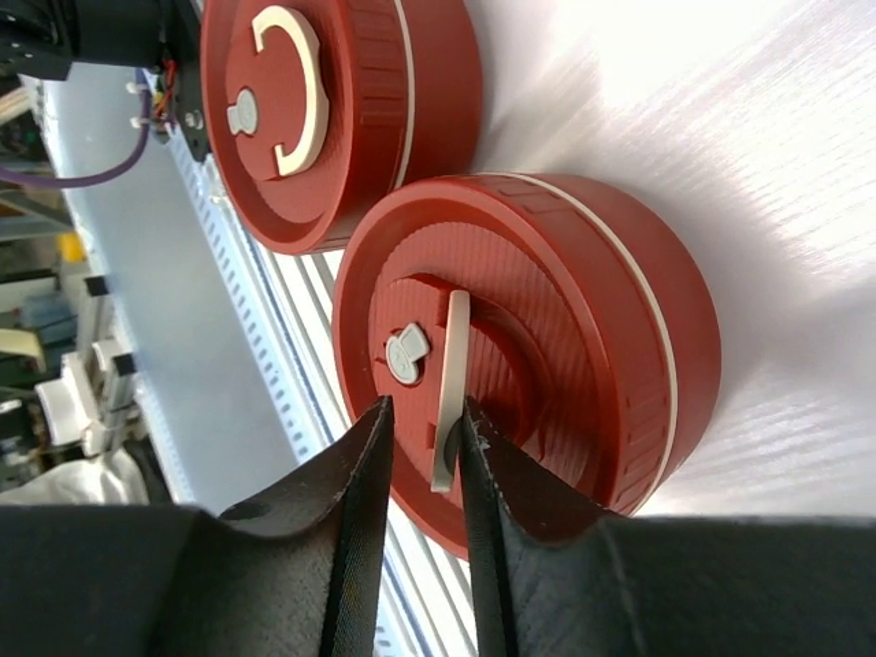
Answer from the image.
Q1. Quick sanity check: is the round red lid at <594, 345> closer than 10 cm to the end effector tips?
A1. yes

